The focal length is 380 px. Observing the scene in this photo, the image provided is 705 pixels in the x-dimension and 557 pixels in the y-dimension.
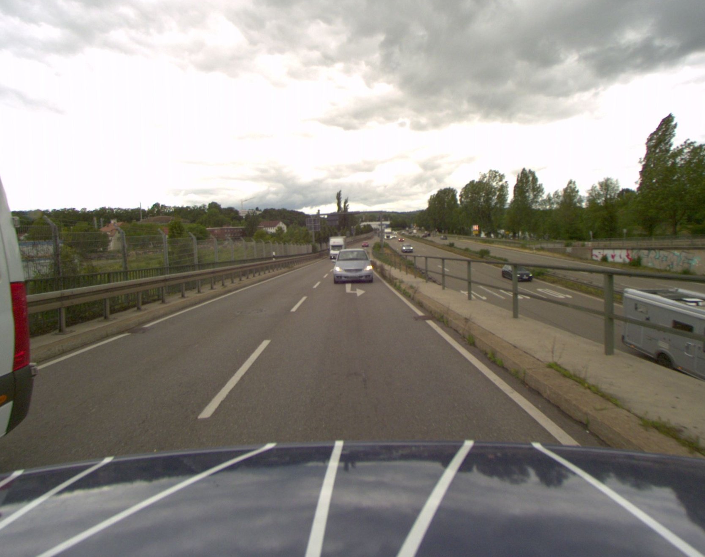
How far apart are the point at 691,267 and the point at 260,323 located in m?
47.8

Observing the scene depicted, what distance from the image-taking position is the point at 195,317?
1001cm

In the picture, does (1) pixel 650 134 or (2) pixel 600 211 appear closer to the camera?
(1) pixel 650 134

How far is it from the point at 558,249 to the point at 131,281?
226ft

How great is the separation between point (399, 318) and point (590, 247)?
191 ft

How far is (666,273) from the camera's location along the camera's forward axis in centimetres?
4147

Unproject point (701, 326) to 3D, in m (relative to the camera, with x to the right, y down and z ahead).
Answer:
(12.15, 1.62, 14.06)

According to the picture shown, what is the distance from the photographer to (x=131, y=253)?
10844mm

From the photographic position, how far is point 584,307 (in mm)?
27052

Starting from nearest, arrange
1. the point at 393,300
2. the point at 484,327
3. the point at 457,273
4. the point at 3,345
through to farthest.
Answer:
the point at 3,345, the point at 484,327, the point at 393,300, the point at 457,273

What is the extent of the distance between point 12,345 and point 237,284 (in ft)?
50.7

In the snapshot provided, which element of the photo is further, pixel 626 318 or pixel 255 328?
pixel 626 318

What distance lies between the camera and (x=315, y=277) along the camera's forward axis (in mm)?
22649

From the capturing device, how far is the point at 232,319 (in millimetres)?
9444

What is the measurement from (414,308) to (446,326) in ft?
9.43

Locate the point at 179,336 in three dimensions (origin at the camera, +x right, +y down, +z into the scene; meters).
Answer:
(-3.54, 1.16, 7.79)

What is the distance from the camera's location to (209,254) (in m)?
17.0

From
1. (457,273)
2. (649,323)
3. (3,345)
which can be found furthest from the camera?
(457,273)

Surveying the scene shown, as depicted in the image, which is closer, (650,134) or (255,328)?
(255,328)

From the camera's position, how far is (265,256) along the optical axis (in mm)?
27843

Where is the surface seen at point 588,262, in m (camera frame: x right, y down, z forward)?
(31.41, -2.24, 52.59)

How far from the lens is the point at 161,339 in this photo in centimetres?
758

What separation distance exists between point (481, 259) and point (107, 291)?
5573 centimetres
